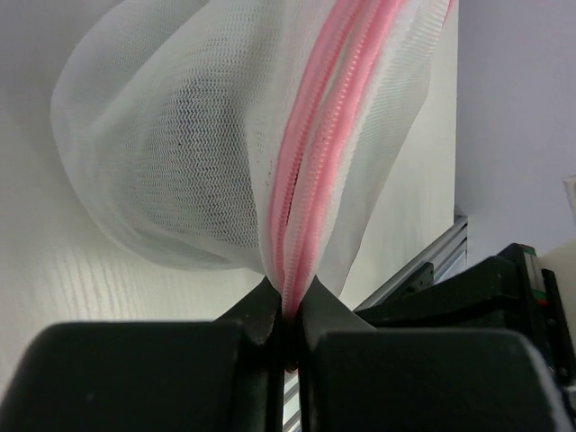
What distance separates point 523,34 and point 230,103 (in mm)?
630

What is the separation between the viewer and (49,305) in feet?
0.549

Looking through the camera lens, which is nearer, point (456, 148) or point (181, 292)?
point (181, 292)

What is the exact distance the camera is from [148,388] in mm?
30

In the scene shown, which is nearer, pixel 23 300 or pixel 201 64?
pixel 201 64

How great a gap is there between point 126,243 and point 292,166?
130 millimetres

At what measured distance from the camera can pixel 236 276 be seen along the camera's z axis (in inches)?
10.10

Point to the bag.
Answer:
[180,161]

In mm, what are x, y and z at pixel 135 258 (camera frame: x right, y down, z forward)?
(-89, 23, 198)

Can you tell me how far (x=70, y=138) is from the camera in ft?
0.520

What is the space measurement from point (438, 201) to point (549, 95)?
9.35 inches

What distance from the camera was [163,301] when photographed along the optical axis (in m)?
0.214

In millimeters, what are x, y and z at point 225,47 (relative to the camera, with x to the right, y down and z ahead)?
(-21, -53, 110)

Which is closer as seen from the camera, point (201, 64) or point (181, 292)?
point (201, 64)

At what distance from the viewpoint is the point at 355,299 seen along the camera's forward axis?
15.47 inches

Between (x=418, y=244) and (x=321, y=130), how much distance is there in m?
0.473

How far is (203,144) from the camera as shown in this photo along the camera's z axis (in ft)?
0.381

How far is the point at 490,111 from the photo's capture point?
607 mm
